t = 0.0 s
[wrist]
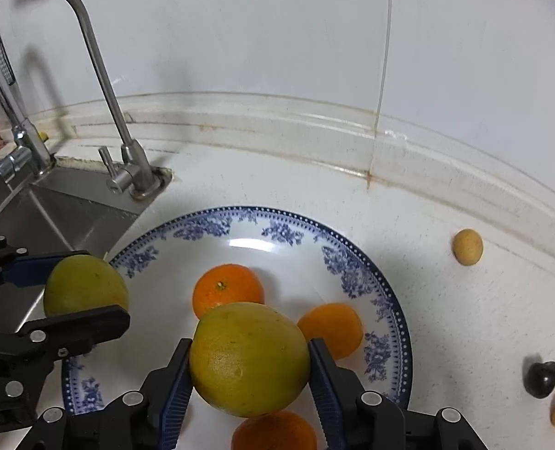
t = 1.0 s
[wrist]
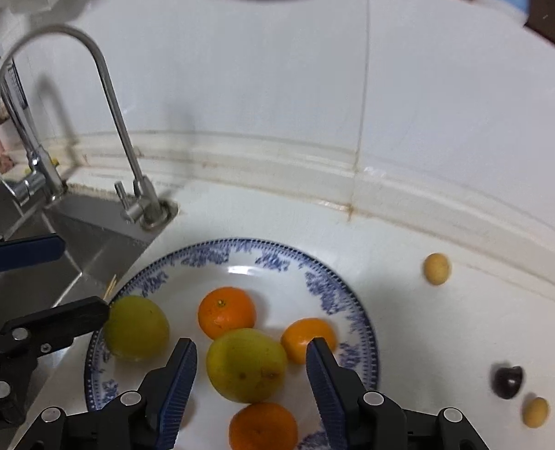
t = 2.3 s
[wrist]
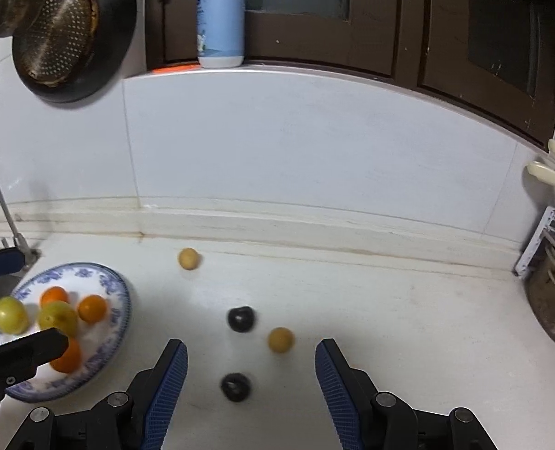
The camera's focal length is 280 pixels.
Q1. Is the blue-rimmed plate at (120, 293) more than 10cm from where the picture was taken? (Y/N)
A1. Y.

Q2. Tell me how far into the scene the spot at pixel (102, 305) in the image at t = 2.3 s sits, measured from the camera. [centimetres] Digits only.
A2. 26.5

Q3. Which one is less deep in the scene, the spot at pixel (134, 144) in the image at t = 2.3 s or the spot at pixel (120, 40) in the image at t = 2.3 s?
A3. spot at pixel (120, 40) in the image at t = 2.3 s

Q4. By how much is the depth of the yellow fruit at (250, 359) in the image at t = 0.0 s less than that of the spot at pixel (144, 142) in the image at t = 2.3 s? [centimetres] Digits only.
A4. 26.6

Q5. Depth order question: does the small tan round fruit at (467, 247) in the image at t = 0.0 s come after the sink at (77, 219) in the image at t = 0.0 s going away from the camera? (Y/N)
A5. N.

